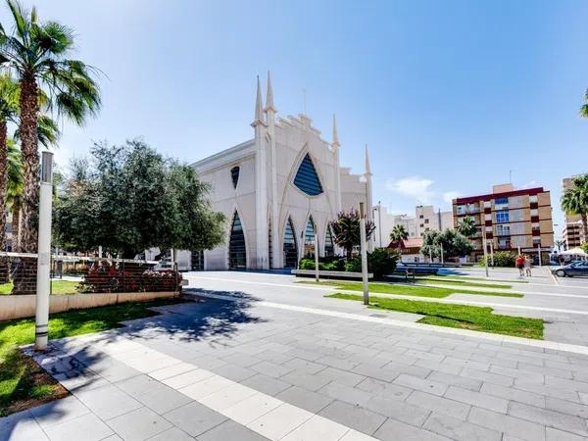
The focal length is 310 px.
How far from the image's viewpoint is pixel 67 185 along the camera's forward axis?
11758mm

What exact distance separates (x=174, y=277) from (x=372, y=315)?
8.44m

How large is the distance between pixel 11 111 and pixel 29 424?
53.7 ft

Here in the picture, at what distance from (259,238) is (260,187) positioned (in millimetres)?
6003

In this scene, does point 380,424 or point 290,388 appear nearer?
point 380,424

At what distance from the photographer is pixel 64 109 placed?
11.8 metres

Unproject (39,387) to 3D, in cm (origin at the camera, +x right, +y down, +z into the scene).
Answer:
(-345, 226, 417)

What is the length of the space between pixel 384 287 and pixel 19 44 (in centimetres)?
1771

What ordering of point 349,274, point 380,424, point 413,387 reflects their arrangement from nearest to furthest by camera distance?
point 380,424, point 413,387, point 349,274

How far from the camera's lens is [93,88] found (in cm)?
1166

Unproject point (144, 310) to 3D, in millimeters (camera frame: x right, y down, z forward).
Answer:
(-4765, 2859, 9805)

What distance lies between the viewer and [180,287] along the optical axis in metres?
13.1

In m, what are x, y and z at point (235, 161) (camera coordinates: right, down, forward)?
(-7.45, -7.57, 39.28)

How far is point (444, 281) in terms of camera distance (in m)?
20.0

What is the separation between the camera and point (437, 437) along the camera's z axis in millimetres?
3029

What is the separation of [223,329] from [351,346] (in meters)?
3.15

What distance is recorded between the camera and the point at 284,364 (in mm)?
5105

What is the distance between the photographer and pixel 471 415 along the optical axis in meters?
3.44

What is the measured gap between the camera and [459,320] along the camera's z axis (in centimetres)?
810

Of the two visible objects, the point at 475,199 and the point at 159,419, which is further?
the point at 475,199

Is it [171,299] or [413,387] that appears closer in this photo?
[413,387]

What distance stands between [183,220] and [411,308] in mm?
9201

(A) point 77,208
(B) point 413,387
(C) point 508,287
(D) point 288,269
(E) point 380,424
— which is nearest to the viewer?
(E) point 380,424
